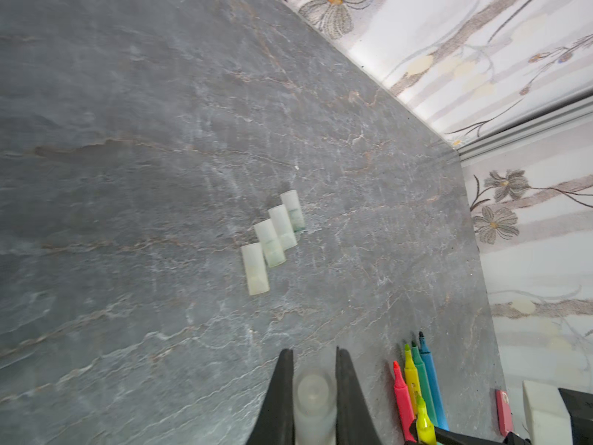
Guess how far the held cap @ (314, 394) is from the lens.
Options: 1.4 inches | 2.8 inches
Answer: 2.8 inches
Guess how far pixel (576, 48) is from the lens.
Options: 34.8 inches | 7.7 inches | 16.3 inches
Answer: 16.3 inches
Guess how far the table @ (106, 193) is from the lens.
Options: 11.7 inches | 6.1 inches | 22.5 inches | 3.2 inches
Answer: 6.1 inches
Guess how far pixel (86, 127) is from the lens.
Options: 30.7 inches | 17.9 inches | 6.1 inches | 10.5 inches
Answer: 6.1 inches
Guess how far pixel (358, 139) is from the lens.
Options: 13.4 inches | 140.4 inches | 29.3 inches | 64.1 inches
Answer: 13.4 inches
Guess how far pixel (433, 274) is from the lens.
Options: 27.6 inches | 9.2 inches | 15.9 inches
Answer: 15.9 inches
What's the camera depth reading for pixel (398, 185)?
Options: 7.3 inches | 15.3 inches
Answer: 15.3 inches
